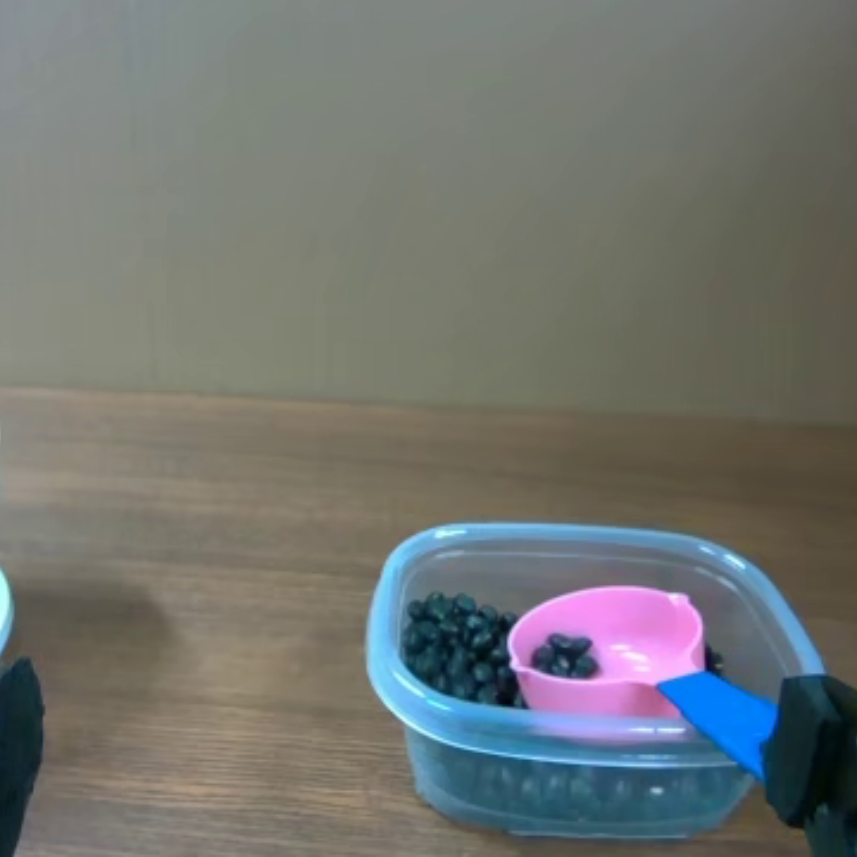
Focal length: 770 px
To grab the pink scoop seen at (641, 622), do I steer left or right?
Right

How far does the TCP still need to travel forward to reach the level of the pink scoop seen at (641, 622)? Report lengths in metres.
0.187 metres

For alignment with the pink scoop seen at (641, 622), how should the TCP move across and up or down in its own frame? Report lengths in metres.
Right by 0.092 metres, down by 0.136 metres

